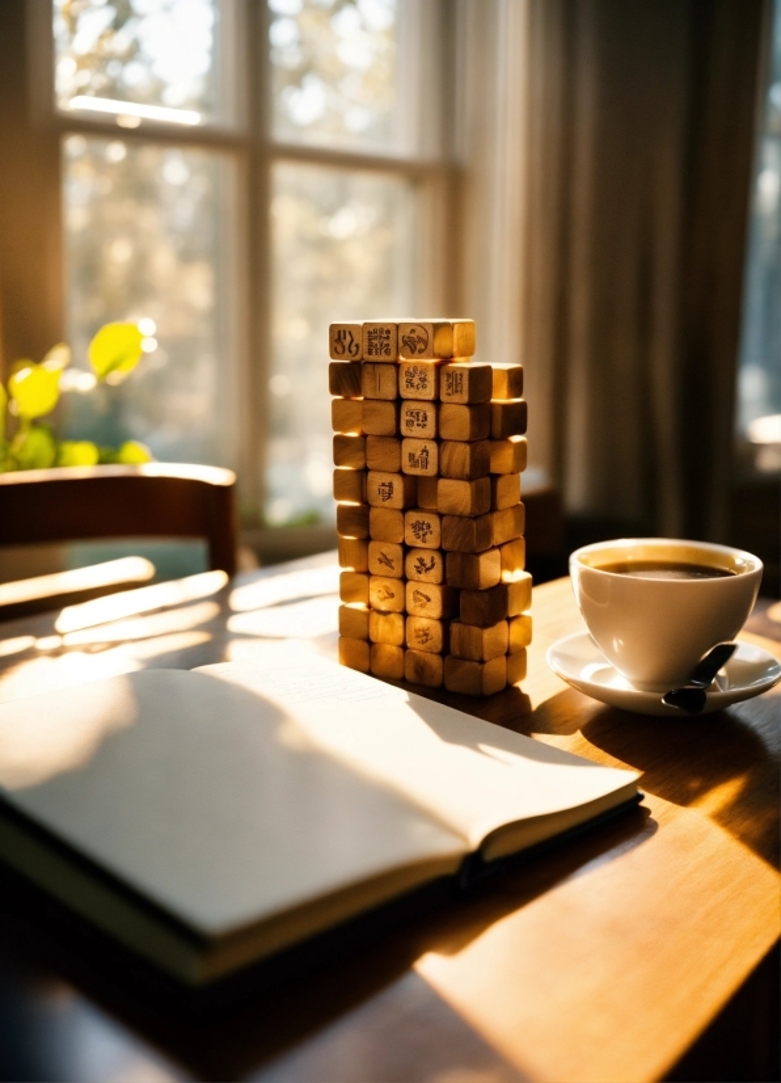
closer to camera (the wooden block at 437,338 vs the window pane at 316,293): The wooden block.
foreground pick, point 229,218 vs the metal spoon at 700,679: The metal spoon at 700,679.
estimated depth of the wooden block tower at 429,506: 32 inches.
point 506,404 ↔ the wooden block at 437,338 distance: 2 inches.
the white coffee cup at 662,606 depth: 31 inches.
